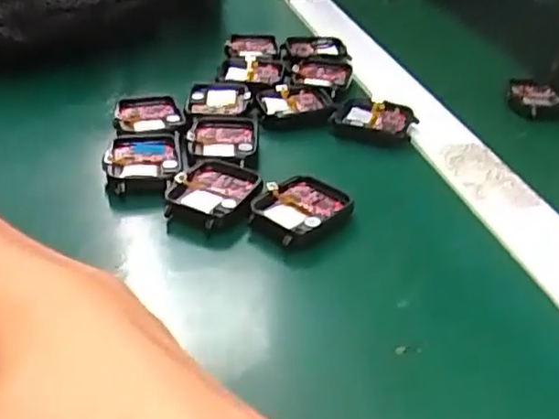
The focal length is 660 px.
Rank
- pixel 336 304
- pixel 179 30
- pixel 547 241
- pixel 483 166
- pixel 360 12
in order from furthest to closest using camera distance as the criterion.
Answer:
pixel 360 12 → pixel 179 30 → pixel 483 166 → pixel 547 241 → pixel 336 304

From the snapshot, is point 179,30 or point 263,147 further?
point 179,30

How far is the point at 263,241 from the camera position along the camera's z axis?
0.298m

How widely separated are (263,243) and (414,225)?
7.1cm

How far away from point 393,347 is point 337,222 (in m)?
0.070

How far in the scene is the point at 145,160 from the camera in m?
0.340

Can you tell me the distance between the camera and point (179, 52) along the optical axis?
1.688 feet

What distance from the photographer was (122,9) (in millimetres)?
436

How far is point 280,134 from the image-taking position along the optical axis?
384 mm

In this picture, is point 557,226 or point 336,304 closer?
point 336,304

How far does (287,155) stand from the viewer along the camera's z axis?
0.366 metres

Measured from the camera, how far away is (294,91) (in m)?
0.408

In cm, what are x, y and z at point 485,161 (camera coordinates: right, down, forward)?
(11.5, -2.7, 36.6)

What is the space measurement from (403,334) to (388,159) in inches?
5.24

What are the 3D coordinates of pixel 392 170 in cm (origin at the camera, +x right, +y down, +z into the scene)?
(6.0, -2.1, 35.2)

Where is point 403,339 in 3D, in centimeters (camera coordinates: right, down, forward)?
(4.8, 5.0, 25.2)

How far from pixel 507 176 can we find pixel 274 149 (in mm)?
127

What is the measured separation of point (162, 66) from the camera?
0.519 m

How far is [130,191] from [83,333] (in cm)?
15.7

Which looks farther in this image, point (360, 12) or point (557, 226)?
point (360, 12)

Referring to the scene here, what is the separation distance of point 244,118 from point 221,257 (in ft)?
0.361

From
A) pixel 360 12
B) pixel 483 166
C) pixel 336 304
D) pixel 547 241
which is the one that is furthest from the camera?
pixel 360 12

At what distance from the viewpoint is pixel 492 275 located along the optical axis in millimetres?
285
